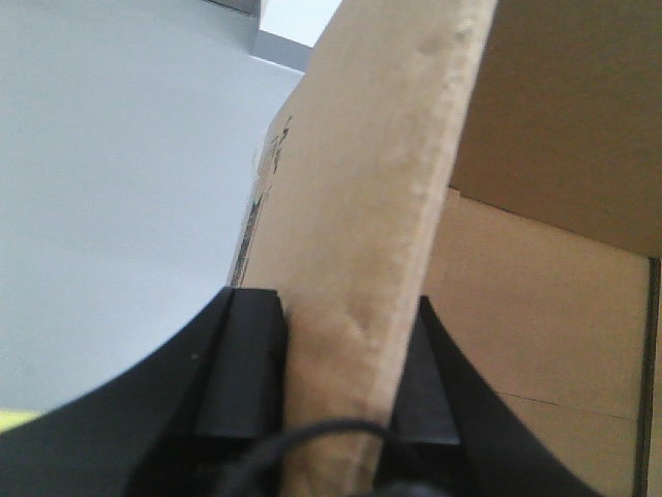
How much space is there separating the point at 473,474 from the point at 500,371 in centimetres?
32.5

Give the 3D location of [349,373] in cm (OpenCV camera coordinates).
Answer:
(0.5, 2.2, 7.7)

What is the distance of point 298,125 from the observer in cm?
18.3

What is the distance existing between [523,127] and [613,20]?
10.0 centimetres

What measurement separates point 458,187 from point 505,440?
0.319 metres

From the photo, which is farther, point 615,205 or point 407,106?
point 615,205

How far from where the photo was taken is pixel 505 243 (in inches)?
14.88

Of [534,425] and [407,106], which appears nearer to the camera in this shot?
[407,106]

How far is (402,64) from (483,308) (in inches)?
11.84

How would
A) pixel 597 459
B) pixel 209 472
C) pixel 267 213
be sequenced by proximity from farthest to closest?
pixel 597 459
pixel 267 213
pixel 209 472

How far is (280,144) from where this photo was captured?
23.0 centimetres

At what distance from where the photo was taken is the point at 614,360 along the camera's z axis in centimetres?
38.2

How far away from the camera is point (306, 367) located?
8.8 centimetres

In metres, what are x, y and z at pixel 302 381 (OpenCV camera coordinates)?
(-0.003, 0.026, 0.087)

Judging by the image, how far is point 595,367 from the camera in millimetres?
378

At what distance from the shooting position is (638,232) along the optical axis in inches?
14.28

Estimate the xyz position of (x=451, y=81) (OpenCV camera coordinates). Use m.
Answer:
(0.022, -0.024, 0.085)

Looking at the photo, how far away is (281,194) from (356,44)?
2.12 inches

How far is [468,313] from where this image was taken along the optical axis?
1.189 feet

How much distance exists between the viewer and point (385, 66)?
10.6 cm

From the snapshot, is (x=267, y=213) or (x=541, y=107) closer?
(x=267, y=213)

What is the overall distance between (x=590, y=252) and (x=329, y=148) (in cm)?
33.7

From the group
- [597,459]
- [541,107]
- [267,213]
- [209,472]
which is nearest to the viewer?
[209,472]
